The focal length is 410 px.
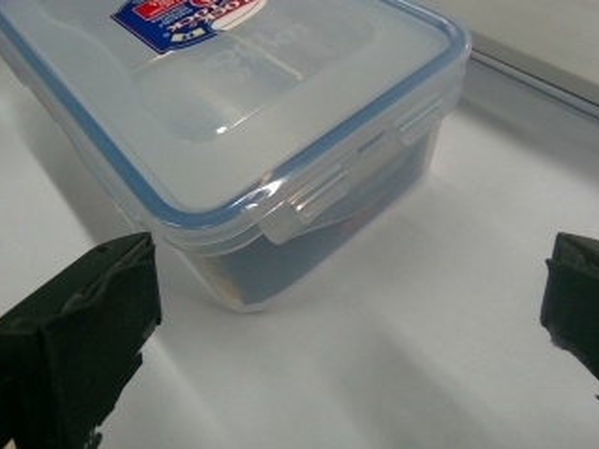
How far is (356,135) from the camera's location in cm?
11.3

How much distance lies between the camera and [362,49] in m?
0.131

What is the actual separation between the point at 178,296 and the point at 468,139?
155 millimetres

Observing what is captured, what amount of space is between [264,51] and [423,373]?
0.403 ft

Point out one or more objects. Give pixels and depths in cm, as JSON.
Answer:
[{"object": "container", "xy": [227, 85], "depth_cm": 12.7}]

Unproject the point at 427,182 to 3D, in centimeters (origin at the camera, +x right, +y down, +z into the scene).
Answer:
(6.0, -2.0, 18.8)

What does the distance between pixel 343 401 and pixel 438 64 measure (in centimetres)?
11.5

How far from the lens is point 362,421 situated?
0.442ft

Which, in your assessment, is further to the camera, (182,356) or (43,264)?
(43,264)

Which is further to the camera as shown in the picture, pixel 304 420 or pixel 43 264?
pixel 43 264

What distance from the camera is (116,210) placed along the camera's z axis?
20.1 cm

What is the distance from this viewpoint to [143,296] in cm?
8.1

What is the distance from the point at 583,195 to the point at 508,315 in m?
0.070

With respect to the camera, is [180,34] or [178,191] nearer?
[178,191]

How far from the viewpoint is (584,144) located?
0.188 meters

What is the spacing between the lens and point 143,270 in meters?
0.081

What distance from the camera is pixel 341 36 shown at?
13.6cm

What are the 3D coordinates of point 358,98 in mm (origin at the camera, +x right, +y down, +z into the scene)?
(17, -37, 119)
